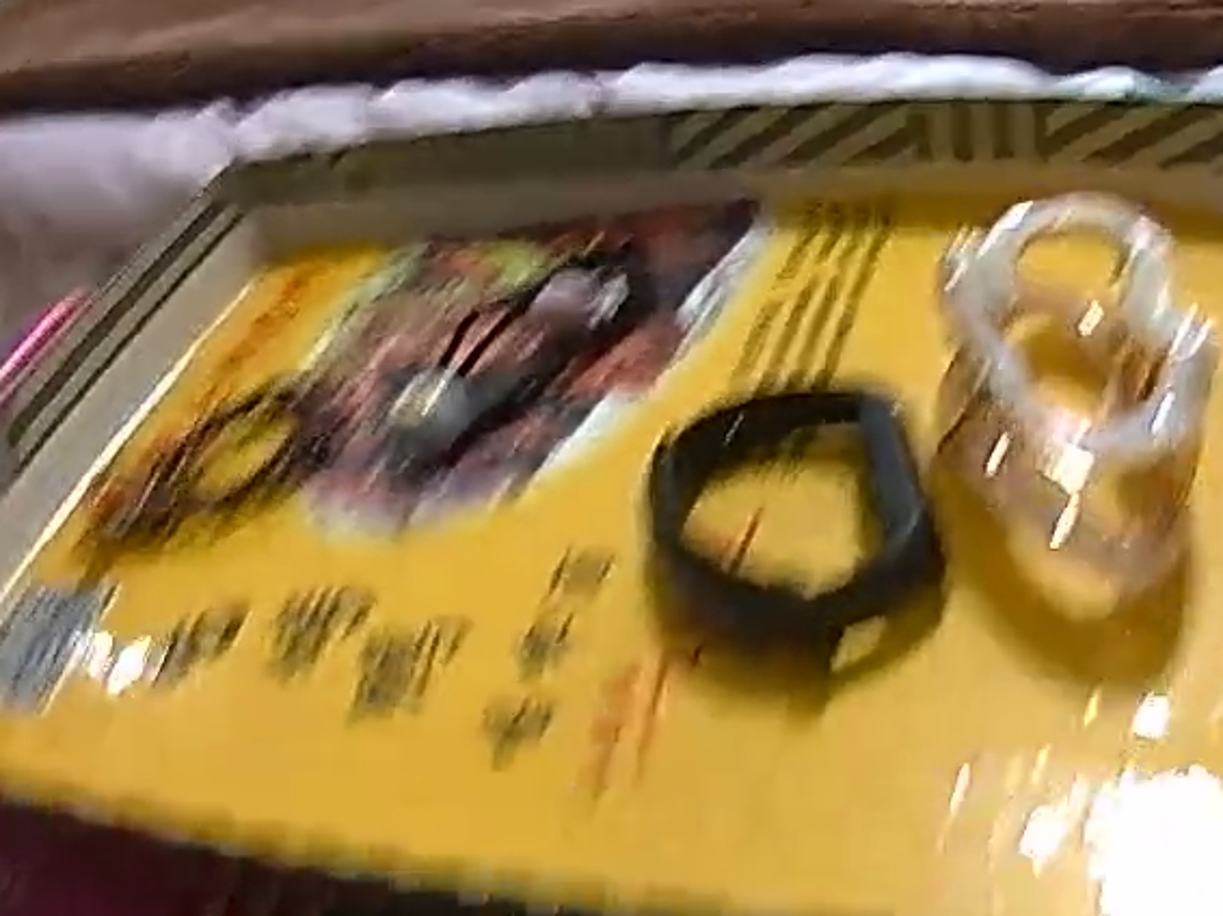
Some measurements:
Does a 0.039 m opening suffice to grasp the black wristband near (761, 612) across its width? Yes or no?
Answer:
no
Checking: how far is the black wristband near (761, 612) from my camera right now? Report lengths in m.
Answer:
0.231 m
